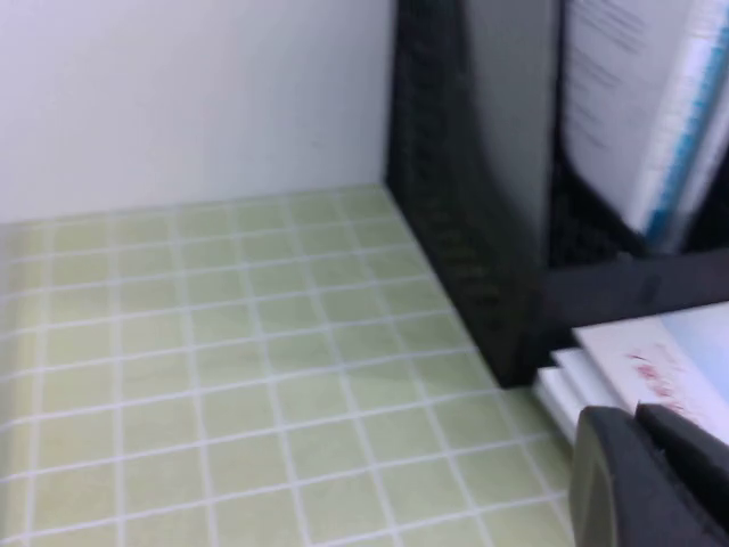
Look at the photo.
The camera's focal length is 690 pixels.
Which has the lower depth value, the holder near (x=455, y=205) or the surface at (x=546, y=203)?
the surface at (x=546, y=203)
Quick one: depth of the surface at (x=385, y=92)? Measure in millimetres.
618 millimetres
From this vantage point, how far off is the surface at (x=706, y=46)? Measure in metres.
0.390 metres
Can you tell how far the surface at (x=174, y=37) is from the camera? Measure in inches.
20.9 inches
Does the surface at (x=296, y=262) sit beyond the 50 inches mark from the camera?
no
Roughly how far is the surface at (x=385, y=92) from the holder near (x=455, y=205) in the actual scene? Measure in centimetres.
15.6 centimetres
